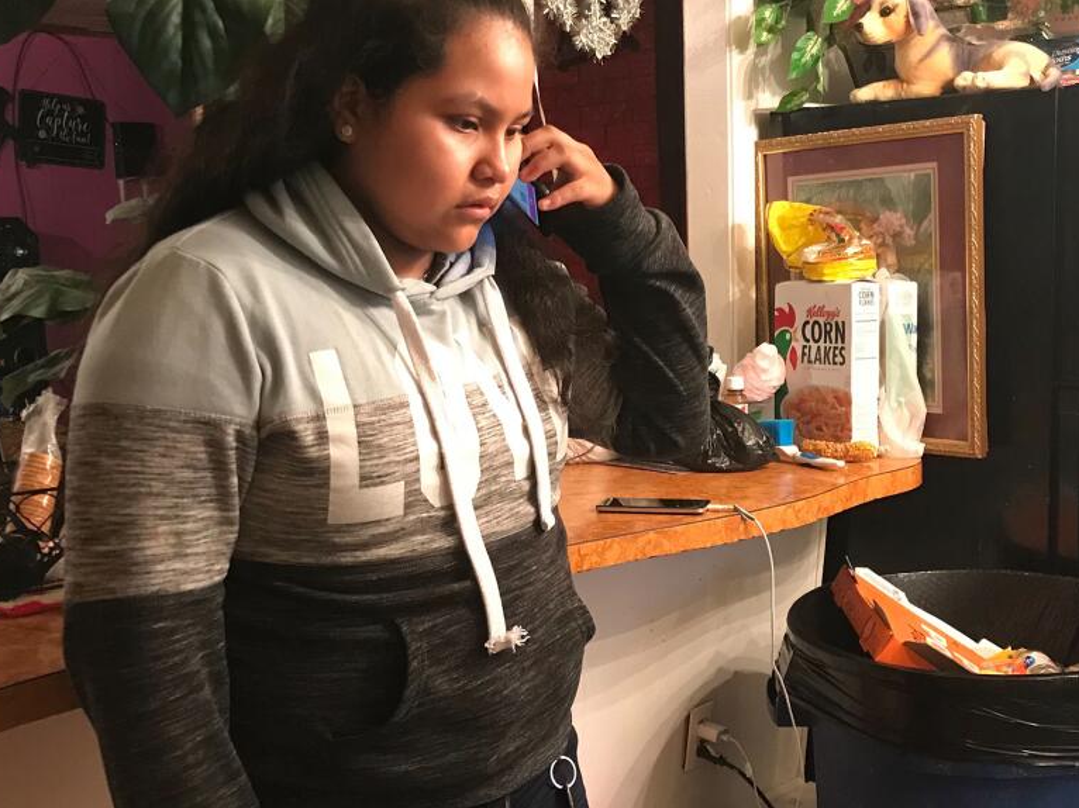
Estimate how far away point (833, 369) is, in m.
2.170
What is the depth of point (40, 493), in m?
1.380
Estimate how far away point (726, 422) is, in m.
2.092
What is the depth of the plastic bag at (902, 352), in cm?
224.2
